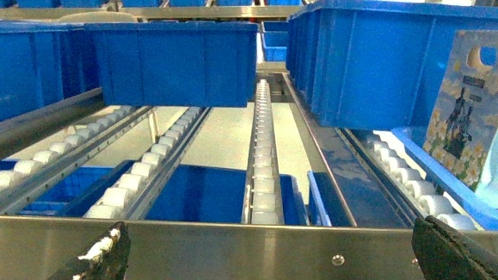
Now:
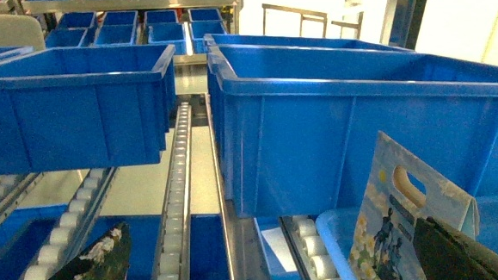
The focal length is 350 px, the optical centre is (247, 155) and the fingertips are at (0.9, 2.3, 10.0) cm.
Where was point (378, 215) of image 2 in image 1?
[451, 101]
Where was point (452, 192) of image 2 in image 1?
out of view
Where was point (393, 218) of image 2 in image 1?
[465, 94]
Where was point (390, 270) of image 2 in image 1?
[460, 139]
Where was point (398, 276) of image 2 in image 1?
[468, 137]
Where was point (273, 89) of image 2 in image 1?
[364, 4]
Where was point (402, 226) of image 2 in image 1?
[474, 94]
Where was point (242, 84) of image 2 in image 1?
out of view
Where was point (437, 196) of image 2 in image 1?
out of view
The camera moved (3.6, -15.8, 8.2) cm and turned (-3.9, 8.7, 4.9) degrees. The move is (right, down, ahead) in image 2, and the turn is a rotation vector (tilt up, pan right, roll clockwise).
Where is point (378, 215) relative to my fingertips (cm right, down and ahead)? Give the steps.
Match in image 1: (451, 101)
Lens distortion: small
With the camera's turn undone = (451, 101) rotated by (3.9, -8.7, -4.9) degrees = (382, 67)
Shift in y = 67 - 215 = -148 px
Pixels from centre = 67 - 155 = -88 px
Depth = (focal length × move down - pixels from centre × move ahead) / shift = (350 × (-15.8) - (-88) × 8.2) / (-148) = (-5530 - (-721.6)) / (-148) = -4808.4 / (-148) = 32.5 cm
Right of the camera = (x - centre x) × depth / focal length = (378 - 247) × 32.5 / 350 = 12.2 cm
Down from the camera = (y - centre y) × depth / focal length = (215 - 155) × 32.5 / 350 = 5.6 cm
From the fingertips = (right, down, depth) - fingertips = (12.2, 5.6, 32.5) - (0.9, 2.3, 10.0) = (11.3, 3.3, 22.5) cm
Is that point where the fingertips would close? no
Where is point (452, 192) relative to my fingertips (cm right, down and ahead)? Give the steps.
Match in image 1: out of view, so can't triangulate
Estimated depth ≈ 22.0 cm
Right of the camera = (x - centre x) × depth / focal length = (452 - 247) × 22.0 / 350 = 12.9 cm
Down from the camera = (y - centre y) × depth / focal length = (192 - 155) × 22.0 / 350 = 2.3 cm
From the fingertips = (right, down, depth) - fingertips = (12.9, 2.3, 22.0) - (0.9, 2.3, 10.0) = (12.0, 0.0, 12.0) cm
Is that point where the fingertips would close? no
